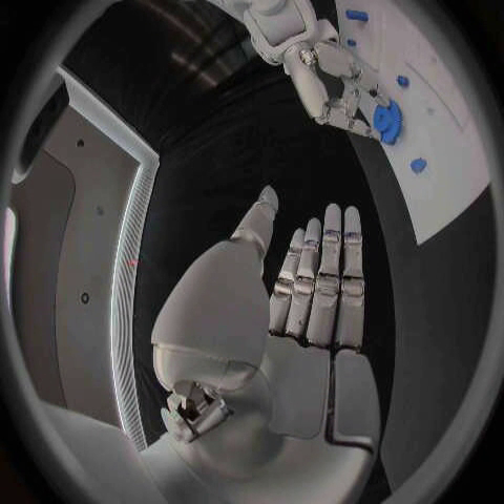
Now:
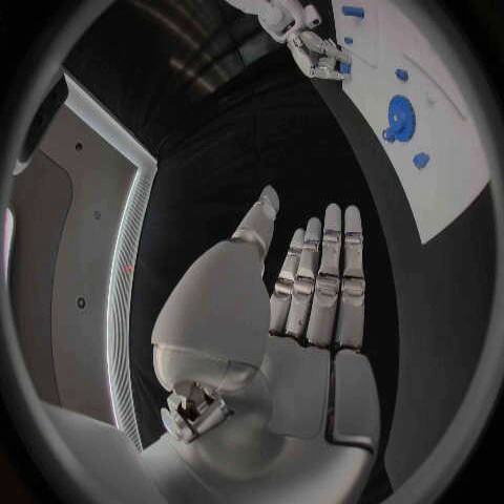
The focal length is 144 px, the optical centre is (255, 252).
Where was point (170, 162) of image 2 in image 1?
[172, 157]
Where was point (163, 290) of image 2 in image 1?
[165, 285]
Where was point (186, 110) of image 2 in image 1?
[188, 106]
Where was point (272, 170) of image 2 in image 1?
[274, 167]
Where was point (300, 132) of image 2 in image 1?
[302, 129]
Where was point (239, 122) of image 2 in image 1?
[241, 118]
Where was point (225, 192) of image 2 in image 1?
[227, 188]
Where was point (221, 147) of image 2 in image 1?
[222, 143]
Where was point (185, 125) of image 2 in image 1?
[187, 120]
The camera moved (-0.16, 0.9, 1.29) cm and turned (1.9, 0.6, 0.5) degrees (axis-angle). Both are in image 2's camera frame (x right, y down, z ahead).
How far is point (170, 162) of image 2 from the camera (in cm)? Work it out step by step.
Match in image 1: (172, 157)
Lens distortion: too large to triangulate
Depth ≈ 121.1 cm
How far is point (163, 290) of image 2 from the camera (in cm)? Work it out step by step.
Match in image 1: (165, 285)
Lens distortion: too large to triangulate
Depth ≈ 82.1 cm
